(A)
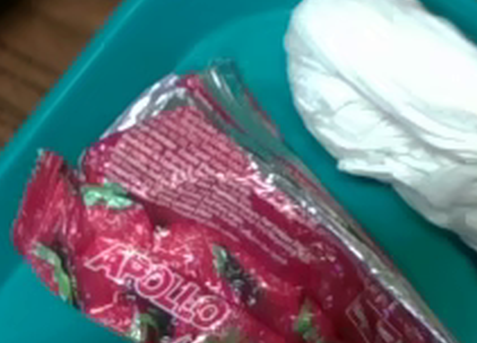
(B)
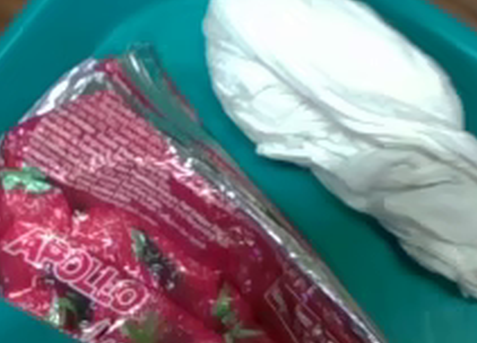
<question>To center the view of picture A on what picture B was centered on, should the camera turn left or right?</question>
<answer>right</answer>
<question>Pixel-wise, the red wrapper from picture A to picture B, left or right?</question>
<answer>left</answer>
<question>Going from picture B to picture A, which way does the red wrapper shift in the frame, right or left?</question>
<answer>right</answer>
